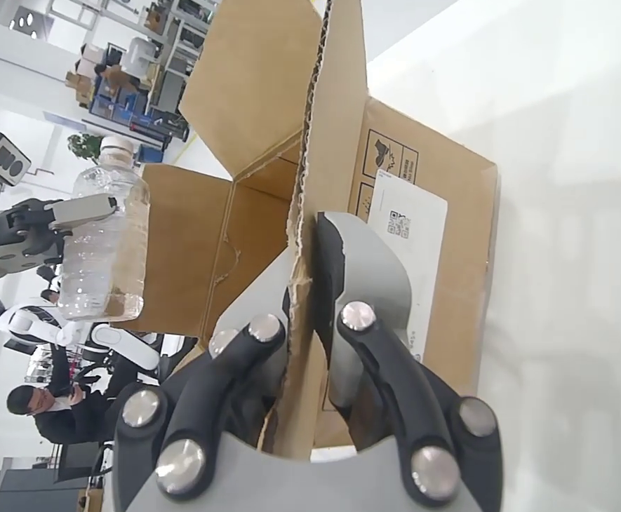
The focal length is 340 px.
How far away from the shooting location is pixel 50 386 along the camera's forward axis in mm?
2095

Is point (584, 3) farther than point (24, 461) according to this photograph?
No

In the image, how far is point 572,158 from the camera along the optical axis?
0.26 m

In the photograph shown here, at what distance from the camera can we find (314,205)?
4.88 inches

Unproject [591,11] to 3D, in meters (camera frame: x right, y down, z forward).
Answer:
(0.244, -0.212, 0.257)

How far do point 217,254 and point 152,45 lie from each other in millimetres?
5681

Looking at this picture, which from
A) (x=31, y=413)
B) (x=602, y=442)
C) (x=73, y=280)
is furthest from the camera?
(x=31, y=413)

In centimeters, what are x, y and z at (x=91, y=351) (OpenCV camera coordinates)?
(-137.4, 60.1, 211.5)

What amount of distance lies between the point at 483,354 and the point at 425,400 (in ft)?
0.87

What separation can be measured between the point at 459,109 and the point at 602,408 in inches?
12.14

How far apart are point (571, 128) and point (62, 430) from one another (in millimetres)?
2731

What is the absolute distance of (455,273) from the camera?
23.4cm

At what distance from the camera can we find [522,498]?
0.25m

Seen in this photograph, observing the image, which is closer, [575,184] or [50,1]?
[575,184]

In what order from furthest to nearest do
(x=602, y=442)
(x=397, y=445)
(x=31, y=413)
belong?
(x=31, y=413) → (x=602, y=442) → (x=397, y=445)

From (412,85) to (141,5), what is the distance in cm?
595.8

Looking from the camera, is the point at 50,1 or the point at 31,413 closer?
the point at 31,413

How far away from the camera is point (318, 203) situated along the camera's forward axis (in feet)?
0.42

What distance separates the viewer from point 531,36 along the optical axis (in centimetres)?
30.2

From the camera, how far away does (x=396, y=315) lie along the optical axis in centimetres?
9.4

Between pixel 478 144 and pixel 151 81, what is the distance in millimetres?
5651

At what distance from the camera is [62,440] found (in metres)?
2.01

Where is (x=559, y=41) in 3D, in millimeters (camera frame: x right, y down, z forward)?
(227, -196, 278)
